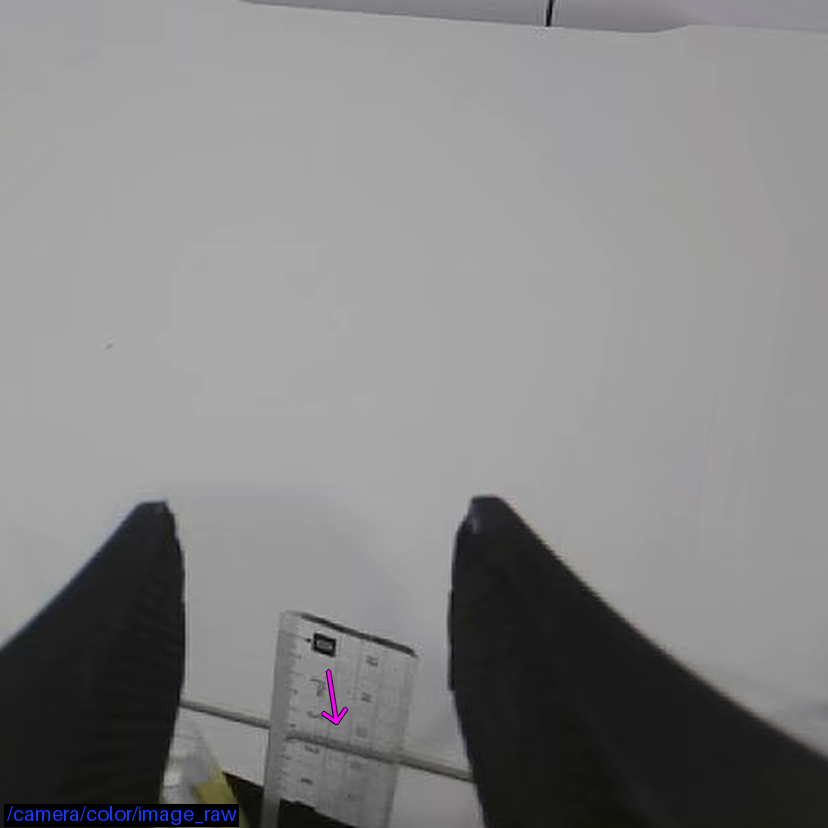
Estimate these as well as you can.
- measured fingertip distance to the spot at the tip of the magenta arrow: 11.5 cm
